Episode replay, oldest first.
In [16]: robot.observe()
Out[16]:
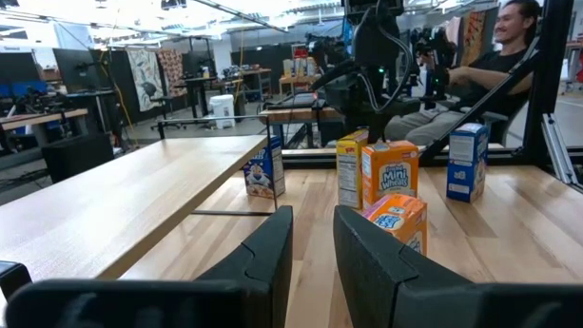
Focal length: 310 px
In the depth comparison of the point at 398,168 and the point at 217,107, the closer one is the point at 398,168.
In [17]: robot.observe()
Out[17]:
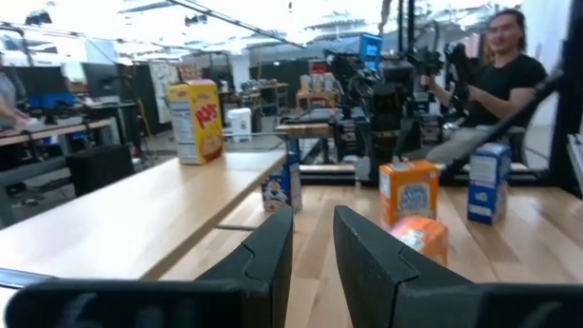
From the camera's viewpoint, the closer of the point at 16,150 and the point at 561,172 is the point at 561,172.
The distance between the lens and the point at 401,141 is 0.508 m.
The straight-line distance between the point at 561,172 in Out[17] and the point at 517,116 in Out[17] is 0.147 m.
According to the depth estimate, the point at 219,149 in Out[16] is 0.443 m from the camera.
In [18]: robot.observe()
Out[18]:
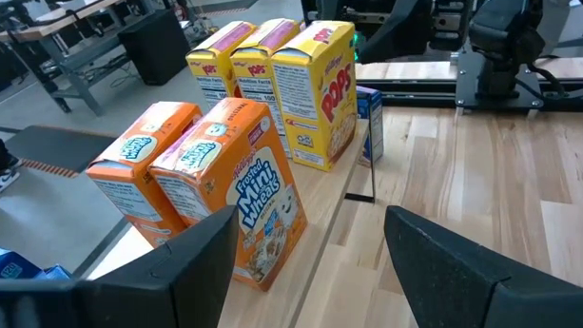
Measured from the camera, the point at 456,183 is 0.446 m away.
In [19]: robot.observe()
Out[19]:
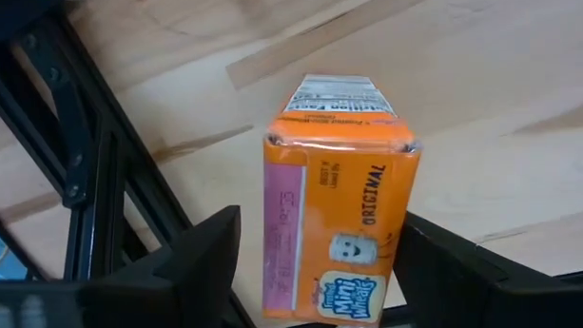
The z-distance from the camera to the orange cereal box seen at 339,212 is 0.089 m.
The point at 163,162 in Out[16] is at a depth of 0.404 m.
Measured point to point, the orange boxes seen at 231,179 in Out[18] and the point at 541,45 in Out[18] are 0.517 m apart.
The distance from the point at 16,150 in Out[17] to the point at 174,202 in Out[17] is 3.455 m.
